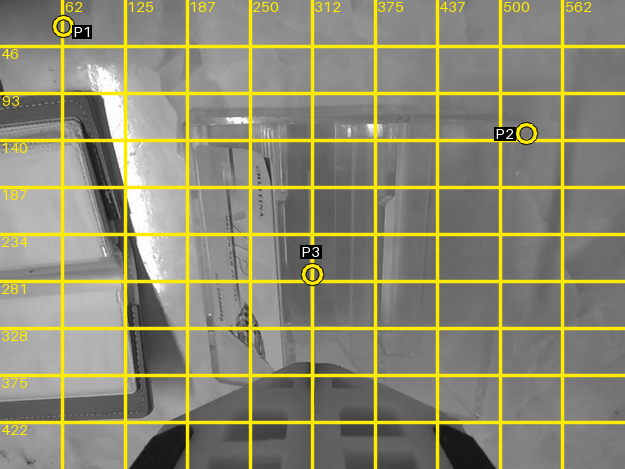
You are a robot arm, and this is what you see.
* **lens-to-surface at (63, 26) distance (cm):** 15.8
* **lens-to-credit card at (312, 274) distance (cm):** 18.7
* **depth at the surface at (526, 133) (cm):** 16.1
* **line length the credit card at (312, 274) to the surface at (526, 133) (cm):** 11.3
